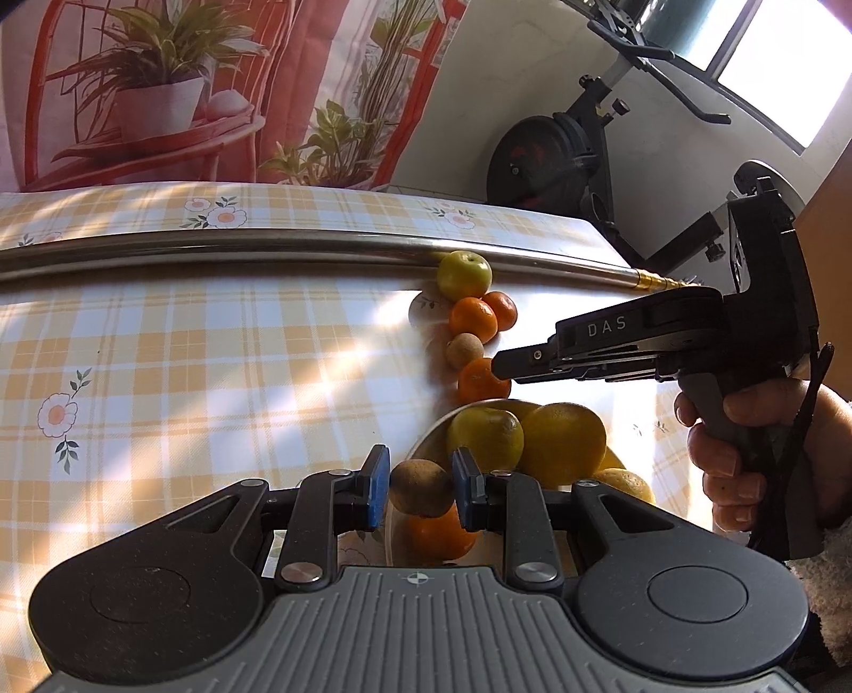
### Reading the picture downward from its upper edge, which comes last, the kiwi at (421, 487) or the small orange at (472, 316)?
The kiwi.

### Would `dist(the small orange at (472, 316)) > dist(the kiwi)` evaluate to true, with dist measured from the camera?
Yes.

